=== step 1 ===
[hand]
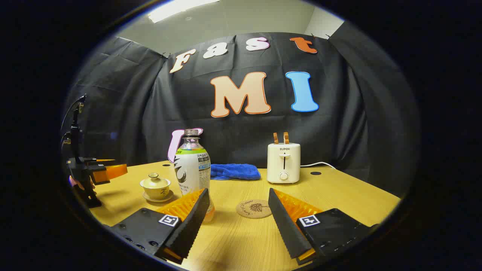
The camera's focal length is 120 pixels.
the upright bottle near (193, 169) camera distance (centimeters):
18
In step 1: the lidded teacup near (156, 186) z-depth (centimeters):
25
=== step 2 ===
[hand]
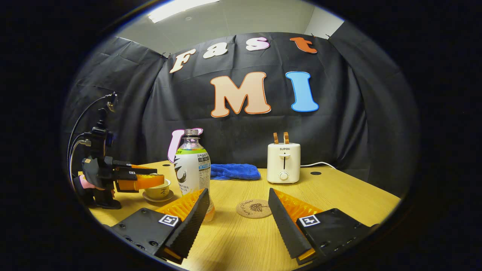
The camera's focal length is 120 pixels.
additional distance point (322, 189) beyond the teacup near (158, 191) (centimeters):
7
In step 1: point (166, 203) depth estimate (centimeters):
26
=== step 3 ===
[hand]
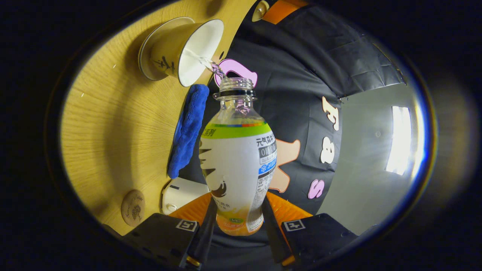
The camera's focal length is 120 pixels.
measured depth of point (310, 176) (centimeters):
80
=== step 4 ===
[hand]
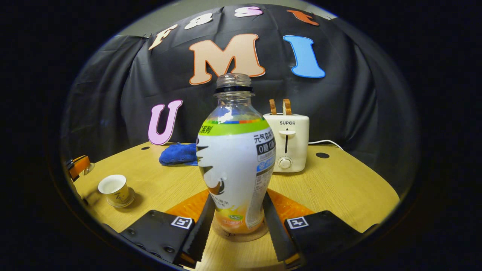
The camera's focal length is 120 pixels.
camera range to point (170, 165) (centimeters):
31
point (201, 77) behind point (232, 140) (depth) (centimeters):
44
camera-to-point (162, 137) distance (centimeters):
54
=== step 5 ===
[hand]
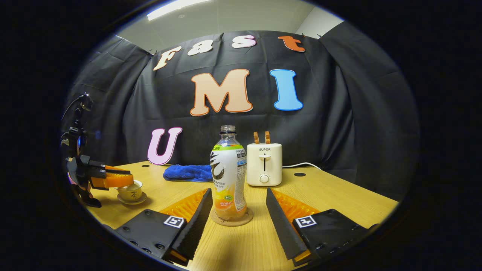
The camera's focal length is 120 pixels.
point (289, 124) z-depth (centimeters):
63
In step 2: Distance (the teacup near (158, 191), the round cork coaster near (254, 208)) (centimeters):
27
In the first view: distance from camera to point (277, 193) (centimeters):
12
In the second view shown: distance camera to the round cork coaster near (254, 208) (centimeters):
27
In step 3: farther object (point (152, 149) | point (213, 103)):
point (213, 103)
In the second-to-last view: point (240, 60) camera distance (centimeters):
44
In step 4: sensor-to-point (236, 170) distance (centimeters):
7
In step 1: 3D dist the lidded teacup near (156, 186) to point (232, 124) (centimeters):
62
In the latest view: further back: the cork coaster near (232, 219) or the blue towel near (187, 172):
blue towel
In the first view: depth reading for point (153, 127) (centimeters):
106
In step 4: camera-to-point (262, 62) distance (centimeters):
43
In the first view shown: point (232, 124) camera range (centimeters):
78
